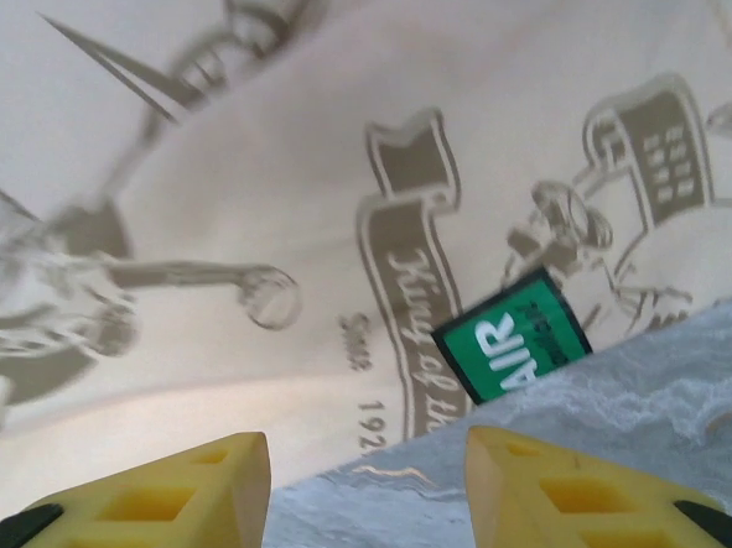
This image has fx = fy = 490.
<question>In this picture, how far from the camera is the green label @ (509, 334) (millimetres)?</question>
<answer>138 mm from the camera.</answer>
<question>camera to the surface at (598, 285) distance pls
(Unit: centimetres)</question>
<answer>I'd say 13.4 cm.</answer>
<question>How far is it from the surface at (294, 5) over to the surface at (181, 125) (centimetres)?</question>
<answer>About 4.3 cm apart.</answer>
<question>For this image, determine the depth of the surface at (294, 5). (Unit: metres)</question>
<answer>Estimated at 0.122 m.</answer>
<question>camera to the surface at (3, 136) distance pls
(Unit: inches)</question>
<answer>Approximately 5.1 in.</answer>
